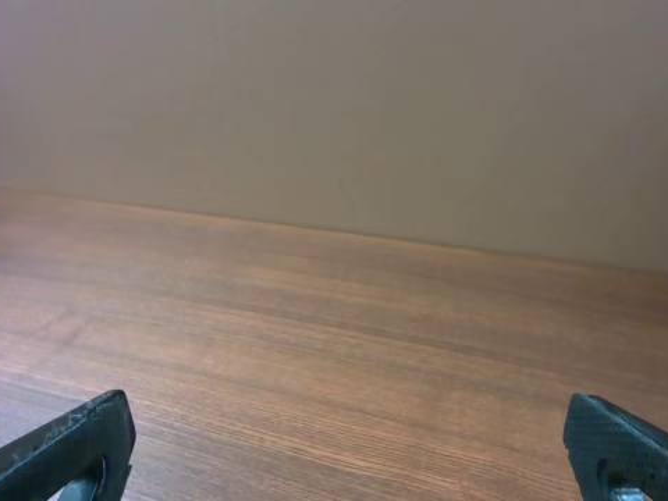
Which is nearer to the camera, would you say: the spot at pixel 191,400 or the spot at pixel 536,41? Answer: The spot at pixel 191,400
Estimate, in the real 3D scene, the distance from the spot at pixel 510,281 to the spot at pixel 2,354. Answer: 51.7 cm
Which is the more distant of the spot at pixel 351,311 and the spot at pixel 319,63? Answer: The spot at pixel 319,63
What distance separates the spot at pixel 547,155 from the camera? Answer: 52.5 cm
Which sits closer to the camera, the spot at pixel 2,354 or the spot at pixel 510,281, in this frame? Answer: The spot at pixel 2,354
